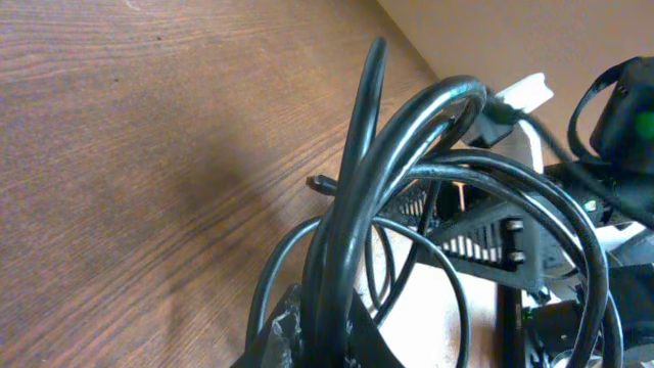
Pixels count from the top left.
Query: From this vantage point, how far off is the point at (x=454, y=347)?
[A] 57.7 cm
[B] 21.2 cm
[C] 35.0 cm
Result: [C] 35.0 cm
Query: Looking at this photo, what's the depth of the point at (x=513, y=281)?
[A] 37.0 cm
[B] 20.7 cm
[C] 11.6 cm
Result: [B] 20.7 cm
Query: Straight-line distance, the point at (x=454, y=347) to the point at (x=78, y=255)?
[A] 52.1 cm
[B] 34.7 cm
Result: [B] 34.7 cm
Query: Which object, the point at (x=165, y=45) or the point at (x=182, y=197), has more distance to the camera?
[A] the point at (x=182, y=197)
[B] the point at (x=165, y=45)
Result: [B] the point at (x=165, y=45)
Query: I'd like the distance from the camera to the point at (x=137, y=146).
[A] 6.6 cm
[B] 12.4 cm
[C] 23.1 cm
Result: [C] 23.1 cm
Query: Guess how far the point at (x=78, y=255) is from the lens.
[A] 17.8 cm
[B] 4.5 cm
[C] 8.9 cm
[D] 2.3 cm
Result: [A] 17.8 cm
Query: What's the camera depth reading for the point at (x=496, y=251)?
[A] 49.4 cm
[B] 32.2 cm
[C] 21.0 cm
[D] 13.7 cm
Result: [C] 21.0 cm
